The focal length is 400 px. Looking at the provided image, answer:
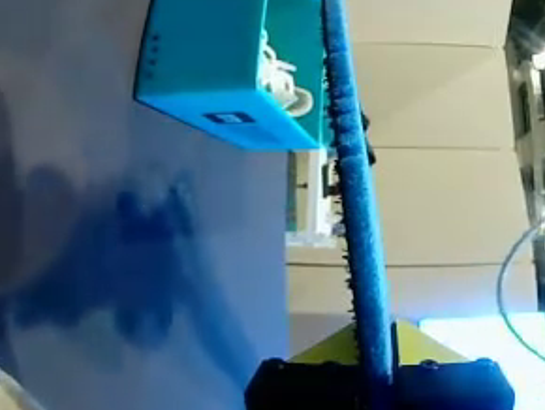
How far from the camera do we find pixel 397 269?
2156 mm

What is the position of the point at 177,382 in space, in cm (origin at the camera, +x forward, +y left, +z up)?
(47.2, 13.5, -22.7)

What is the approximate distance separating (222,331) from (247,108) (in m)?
0.374

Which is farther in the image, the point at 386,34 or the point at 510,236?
the point at 386,34

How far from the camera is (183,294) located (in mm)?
512

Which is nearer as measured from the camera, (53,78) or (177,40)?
(53,78)

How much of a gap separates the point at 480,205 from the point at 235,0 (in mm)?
2204

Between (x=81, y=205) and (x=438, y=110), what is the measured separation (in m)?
2.532

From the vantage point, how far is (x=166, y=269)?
1.553 ft

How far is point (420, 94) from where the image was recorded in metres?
2.492

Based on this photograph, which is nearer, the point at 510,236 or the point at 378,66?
the point at 510,236

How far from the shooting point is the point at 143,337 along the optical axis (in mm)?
413

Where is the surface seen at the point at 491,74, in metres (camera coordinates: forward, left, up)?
(2.379, -1.512, 0.926)

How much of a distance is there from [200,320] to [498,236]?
2.046 m

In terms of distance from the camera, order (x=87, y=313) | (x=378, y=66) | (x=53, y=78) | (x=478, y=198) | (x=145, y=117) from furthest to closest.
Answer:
(x=378, y=66), (x=478, y=198), (x=145, y=117), (x=87, y=313), (x=53, y=78)

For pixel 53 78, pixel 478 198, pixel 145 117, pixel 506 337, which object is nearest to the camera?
pixel 53 78

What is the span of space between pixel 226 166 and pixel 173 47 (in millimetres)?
290

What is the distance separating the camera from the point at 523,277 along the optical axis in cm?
188.9

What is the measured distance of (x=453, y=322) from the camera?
1720 millimetres

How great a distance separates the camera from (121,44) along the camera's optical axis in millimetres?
358

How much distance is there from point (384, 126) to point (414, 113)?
227 mm

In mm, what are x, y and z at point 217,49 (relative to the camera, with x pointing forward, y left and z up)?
(363, 59, 146)

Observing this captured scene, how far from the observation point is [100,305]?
34.8 centimetres
